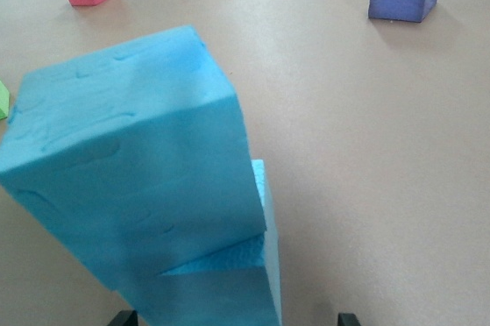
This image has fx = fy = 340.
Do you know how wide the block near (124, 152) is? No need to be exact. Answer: About 65 millimeters
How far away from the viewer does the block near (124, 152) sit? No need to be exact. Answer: About 91 millimeters
